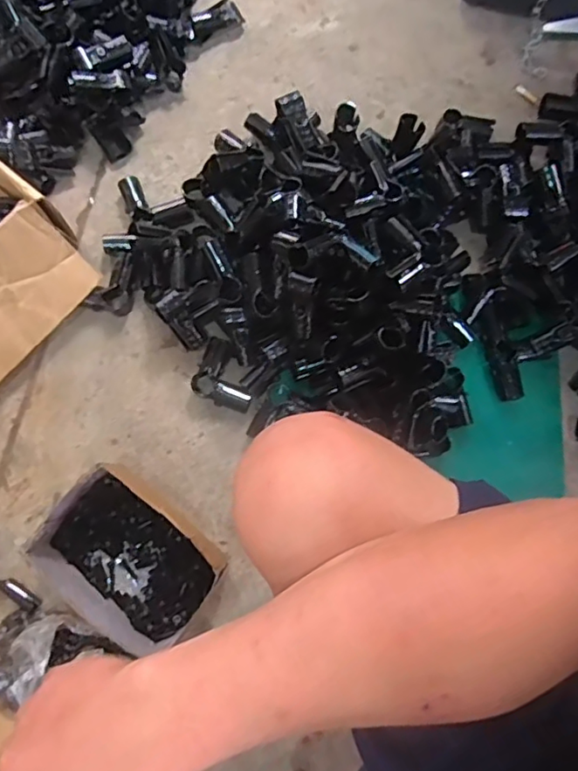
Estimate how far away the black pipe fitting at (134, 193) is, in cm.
78.8
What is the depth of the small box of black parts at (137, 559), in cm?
66.6
